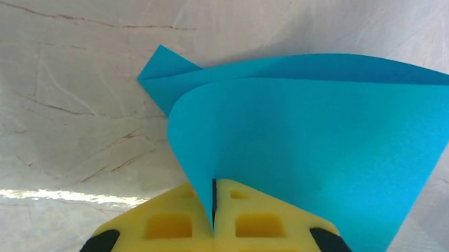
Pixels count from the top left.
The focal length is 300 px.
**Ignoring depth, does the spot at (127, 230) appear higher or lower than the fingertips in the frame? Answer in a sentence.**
The spot at (127, 230) is lower in the frame.

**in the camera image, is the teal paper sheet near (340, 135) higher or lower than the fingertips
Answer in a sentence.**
The teal paper sheet near (340, 135) is higher in the camera image.

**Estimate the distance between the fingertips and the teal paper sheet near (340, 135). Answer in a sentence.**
The gap between the jaw tips and the teal paper sheet is about 4.3 centimeters.

